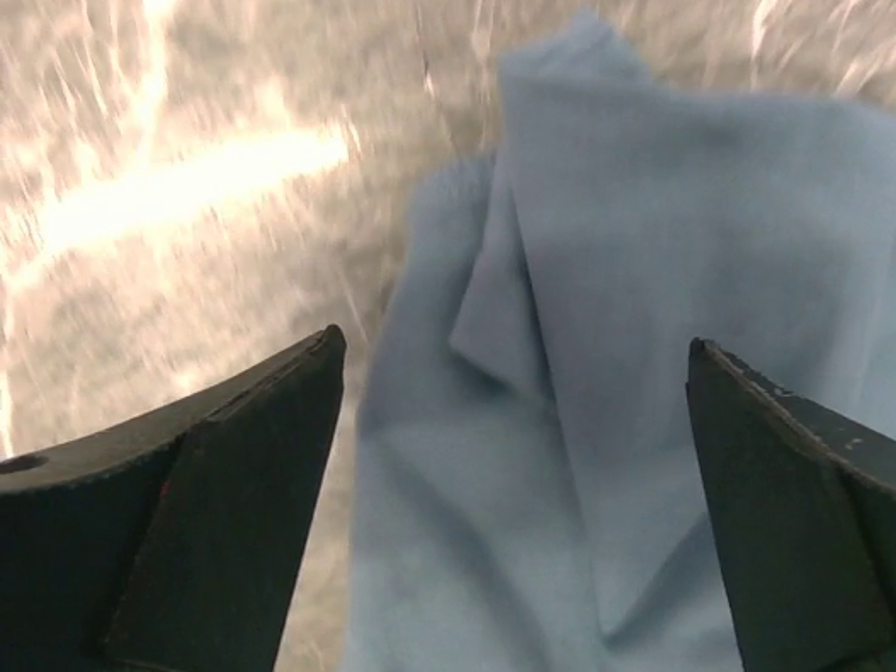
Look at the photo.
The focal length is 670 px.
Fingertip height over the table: 3.3 centimetres.
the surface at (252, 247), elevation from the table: 0.0 centimetres.
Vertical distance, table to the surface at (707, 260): 2.8 centimetres.
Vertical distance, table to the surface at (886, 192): 3.3 centimetres.
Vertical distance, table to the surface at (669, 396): 2.3 centimetres.
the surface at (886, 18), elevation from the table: 0.0 centimetres.
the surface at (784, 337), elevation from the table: 3.3 centimetres.
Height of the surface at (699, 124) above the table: 2.8 centimetres.
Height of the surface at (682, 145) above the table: 2.7 centimetres.
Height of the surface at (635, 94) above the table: 2.5 centimetres.
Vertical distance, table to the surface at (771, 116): 3.1 centimetres.
